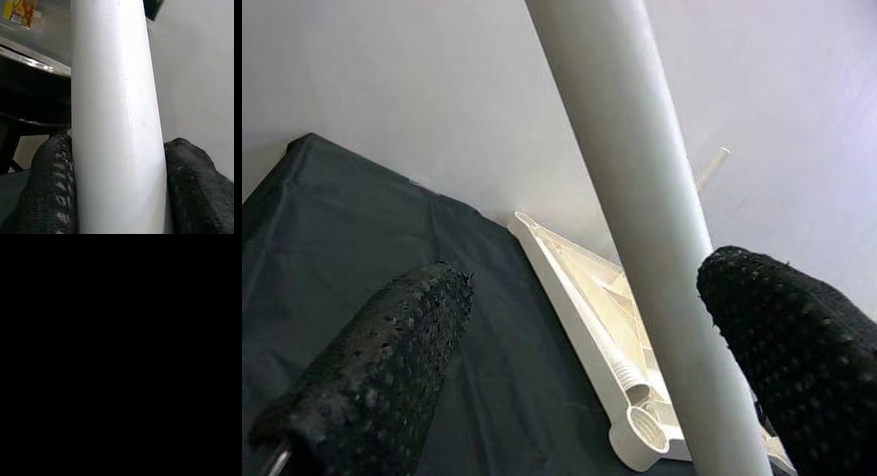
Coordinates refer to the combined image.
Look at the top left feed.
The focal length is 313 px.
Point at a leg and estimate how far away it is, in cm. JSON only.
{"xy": [115, 105], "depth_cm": 8.3}
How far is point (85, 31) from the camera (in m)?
0.095
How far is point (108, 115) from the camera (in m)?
0.082
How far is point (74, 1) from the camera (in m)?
0.102
